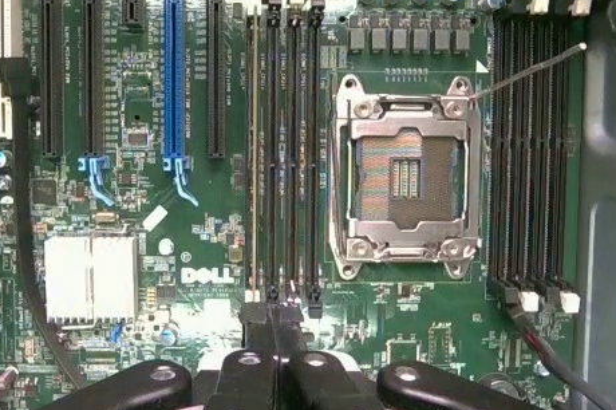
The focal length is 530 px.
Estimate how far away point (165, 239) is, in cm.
26.9
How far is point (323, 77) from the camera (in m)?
0.266
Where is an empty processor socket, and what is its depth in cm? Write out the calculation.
Location: (406, 177)
Edges: (403, 261), (406, 96)
Span in pixels = sqrt((406 - 403)**2 + (261 - 96)**2) = 165 px
Physical span ~ 8.3 cm
Distance from the camera = focal length * physical span / span in pixels = 530 * 8.3 / 165 = 26.7 cm
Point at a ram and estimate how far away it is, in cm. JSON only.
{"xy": [253, 161], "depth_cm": 26.6}
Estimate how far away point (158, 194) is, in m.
0.268
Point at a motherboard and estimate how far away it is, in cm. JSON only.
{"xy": [220, 229], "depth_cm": 26.9}
